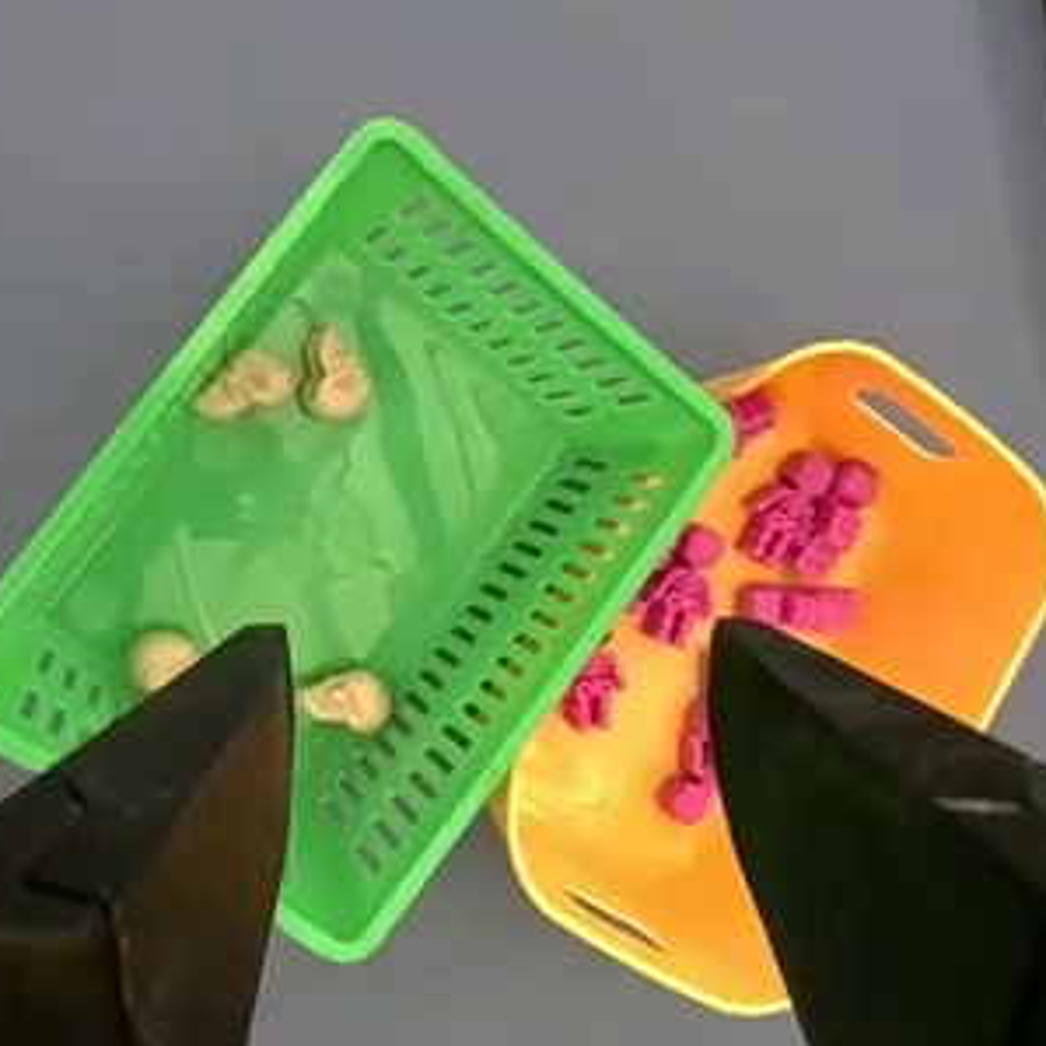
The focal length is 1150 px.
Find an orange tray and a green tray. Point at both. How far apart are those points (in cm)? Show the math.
Orange tray: pixel (631, 876), depth ≈ 31.9 cm
Green tray: pixel (439, 533), depth ≈ 30.3 cm
Gap in the image plane ≈ 11.0 cm
Depth gap = 31.9 − 30.3 = 1.6 cm
Total distance = √(gap in the image plane² + depth gap²) = √(11.0² + 1.6²) = 11.1 cm
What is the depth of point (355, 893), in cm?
26.2
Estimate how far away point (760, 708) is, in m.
0.10
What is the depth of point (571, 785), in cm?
31.7
